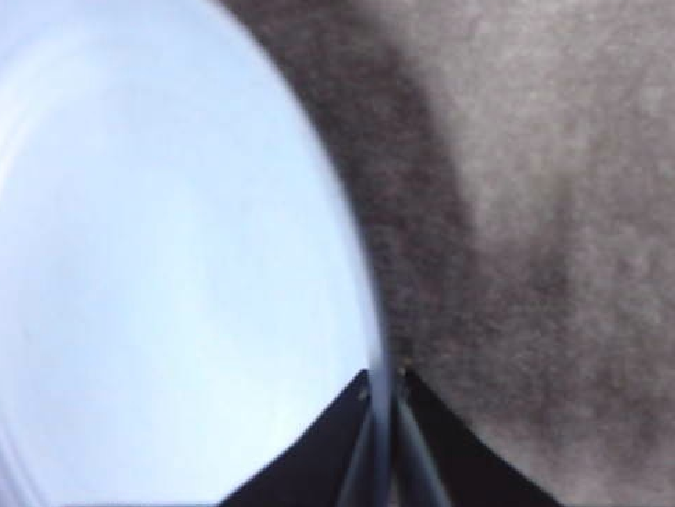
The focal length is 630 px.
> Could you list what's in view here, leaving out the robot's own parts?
a white plate-like object, a brownish-grey surface
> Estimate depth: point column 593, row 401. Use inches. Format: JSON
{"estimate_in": 4.6}
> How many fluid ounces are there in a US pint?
16 fluid ounces
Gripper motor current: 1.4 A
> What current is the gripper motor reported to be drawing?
1.4 A
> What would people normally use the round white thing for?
serving or holding food
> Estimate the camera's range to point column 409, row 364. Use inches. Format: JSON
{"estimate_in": 5.5}
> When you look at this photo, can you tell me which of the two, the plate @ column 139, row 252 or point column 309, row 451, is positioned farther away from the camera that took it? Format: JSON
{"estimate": "plate @ column 139, row 252"}
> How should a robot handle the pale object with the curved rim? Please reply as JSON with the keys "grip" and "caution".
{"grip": "pinch the rim gently between the fingers", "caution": "keep it level and avoid squeezing hard, as it may be fragile"}
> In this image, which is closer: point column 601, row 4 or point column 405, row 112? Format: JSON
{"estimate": "point column 601, row 4"}
